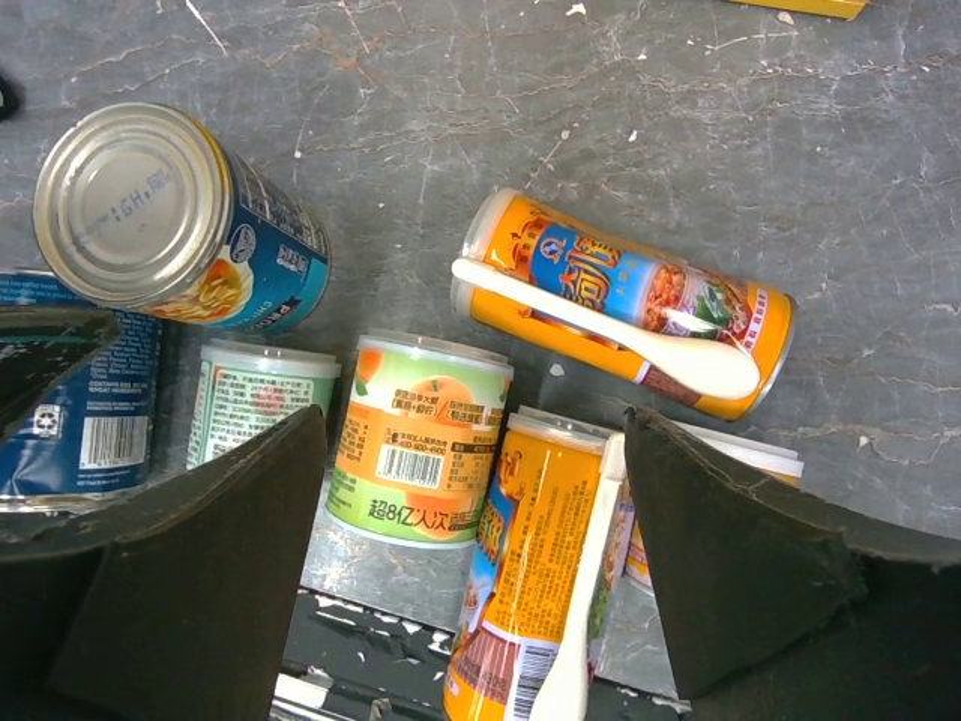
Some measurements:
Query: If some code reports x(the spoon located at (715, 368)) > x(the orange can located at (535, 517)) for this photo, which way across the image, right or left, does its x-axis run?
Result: right
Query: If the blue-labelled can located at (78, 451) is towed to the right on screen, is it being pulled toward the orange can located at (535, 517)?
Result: yes
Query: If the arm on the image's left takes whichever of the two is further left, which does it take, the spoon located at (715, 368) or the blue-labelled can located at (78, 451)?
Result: the blue-labelled can
